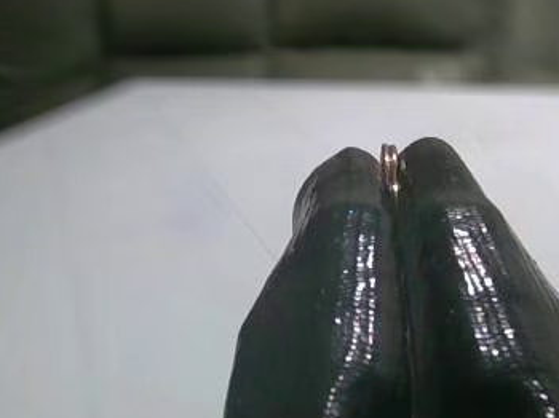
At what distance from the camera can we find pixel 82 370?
308 millimetres

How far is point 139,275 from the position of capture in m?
0.39

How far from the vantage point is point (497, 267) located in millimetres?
65

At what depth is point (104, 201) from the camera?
491mm

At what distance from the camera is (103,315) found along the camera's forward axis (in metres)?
0.35

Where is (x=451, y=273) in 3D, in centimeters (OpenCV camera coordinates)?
(1.7, 0.6, 6.6)

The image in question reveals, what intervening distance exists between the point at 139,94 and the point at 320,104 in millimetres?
257

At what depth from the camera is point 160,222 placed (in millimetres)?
452

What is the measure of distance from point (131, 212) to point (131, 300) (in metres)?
0.12

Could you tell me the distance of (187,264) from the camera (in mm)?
395

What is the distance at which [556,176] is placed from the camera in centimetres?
48.3

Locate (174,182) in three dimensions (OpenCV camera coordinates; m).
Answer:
(-0.082, -0.022, 0.522)

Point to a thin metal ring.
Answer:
(390, 155)
